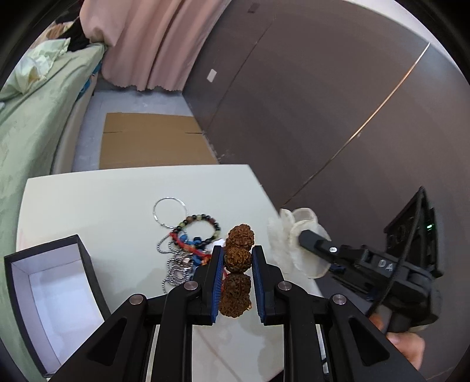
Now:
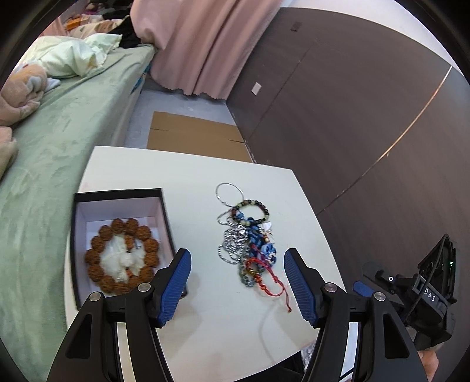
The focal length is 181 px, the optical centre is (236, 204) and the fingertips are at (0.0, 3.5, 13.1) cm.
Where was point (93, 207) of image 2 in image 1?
[27, 263]
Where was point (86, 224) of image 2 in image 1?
[29, 278]
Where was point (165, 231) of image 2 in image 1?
[87, 279]
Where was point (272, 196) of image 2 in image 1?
[226, 201]
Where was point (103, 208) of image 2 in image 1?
[36, 261]
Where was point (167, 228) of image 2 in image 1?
[87, 276]
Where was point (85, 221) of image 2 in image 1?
[26, 275]
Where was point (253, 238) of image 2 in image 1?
[200, 266]
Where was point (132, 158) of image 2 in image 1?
[69, 188]
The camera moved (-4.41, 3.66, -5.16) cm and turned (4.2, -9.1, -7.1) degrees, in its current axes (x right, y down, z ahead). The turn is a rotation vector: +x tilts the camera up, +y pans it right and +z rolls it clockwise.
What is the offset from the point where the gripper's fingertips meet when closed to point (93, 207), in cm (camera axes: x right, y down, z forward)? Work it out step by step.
Same point in image 1: (27, 263)
Lens distortion: too large to triangulate
Depth ≈ 15.4 cm
Right of the camera ≈ -15.7 cm
Down from the camera ≈ 0.4 cm
From the fingertips = (right, down, depth) - fingertips = (-15.7, 0.4, 15.4) - (0.0, 3.5, 13.1) = (-15.7, -3.1, 2.3) cm
Between the fingers? no
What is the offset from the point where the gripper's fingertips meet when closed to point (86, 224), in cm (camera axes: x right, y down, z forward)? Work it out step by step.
Same point in image 1: (29, 278)
Lens distortion: too large to triangulate
Depth ≈ 16.4 cm
Right of the camera ≈ -18.4 cm
Down from the camera ≈ 2.5 cm
From the fingertips = (right, down, depth) - fingertips = (-18.4, 2.5, 16.4) - (0.0, 3.5, 13.1) = (-18.4, -1.0, 3.3) cm
Between the fingers? no
